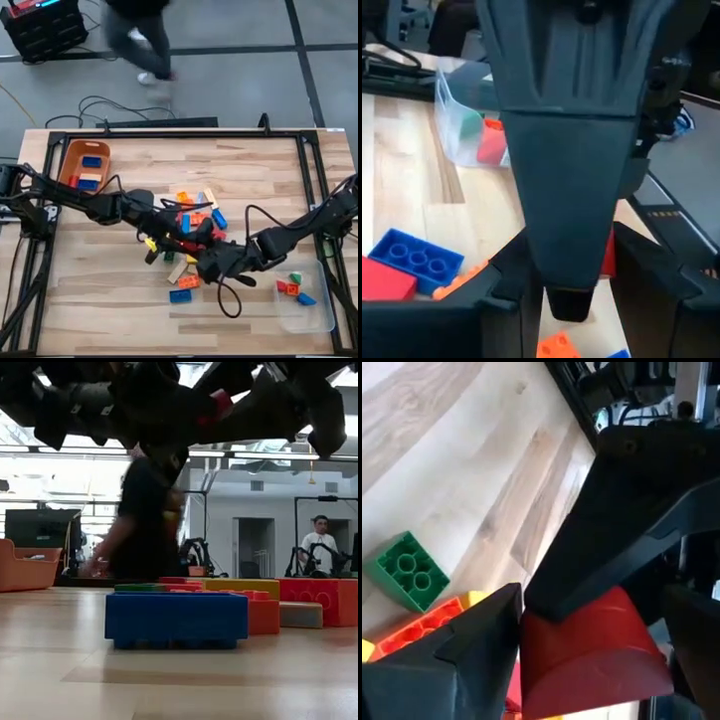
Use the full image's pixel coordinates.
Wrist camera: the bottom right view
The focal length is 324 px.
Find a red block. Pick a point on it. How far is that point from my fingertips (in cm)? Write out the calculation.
Where the fingertips would meet: pixel (599, 598), depth ~ 10.9 cm
Red block: pixel (587, 650), depth ~ 7.5 cm
Forward = object depth - fingertip depth = 7.5 - 10.9 = -3.4 cm
Right of the fingertips ~ -0.6 cm
Down from the fingertips ~ 0.6 cm
Straight-line distance = sqrt(forward**2 + right**2 + down**2) = sqrt((-3.4)**2 + (-0.6)**2 + 0.6**2) = 3.5 cm
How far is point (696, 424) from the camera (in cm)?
11.5
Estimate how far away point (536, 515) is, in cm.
37.9
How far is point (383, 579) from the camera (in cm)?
20.1
